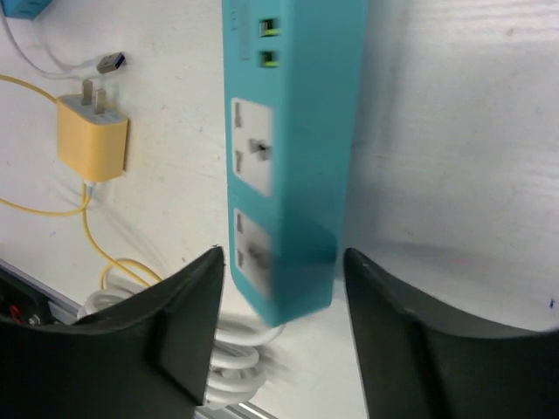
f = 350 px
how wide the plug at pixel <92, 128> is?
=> 4.5 cm
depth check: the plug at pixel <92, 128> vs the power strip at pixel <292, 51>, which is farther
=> The plug
